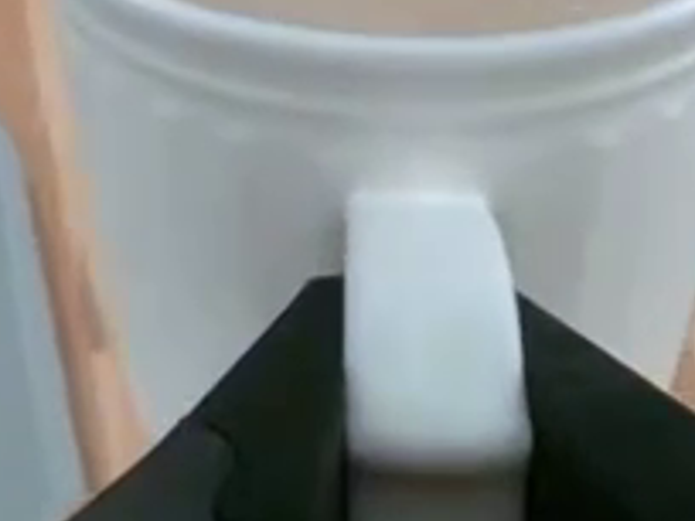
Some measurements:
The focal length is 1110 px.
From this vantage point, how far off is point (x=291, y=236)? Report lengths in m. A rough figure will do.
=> About 0.11 m.
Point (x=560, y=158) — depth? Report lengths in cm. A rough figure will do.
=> I'd say 11 cm.
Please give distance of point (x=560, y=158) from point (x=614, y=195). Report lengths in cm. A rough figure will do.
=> Around 1 cm.
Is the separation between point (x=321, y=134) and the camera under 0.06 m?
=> no
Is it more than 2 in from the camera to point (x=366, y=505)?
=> yes
